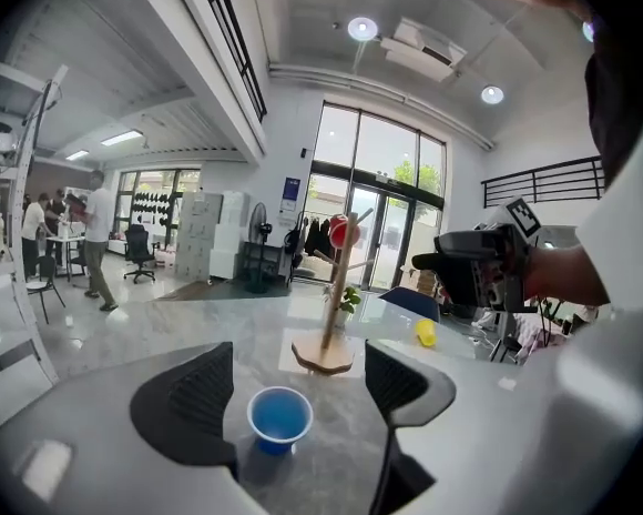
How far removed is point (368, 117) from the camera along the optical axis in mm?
3530

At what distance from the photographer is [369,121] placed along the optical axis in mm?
3546

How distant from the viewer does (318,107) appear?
3.119 meters

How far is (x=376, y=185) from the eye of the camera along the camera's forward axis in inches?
145.03

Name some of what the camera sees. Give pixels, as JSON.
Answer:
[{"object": "blue cup", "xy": [278, 417]}]

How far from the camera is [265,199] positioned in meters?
3.173

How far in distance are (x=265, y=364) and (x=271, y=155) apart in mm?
3773

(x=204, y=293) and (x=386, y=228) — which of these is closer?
(x=204, y=293)

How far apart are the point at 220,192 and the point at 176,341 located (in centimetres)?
364.3

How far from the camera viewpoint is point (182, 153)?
8.879 feet

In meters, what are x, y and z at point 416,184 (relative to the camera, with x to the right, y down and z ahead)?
(2.400, -1.814, 3.790)

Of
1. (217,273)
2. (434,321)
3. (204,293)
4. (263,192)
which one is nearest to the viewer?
(434,321)

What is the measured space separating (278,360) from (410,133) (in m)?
5.523

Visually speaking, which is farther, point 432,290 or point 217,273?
point 432,290

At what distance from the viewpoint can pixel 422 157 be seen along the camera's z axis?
3786 mm

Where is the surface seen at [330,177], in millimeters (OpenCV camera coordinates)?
(232, -1798, 3553)

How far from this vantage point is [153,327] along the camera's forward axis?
269 mm

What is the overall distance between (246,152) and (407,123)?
411.1cm
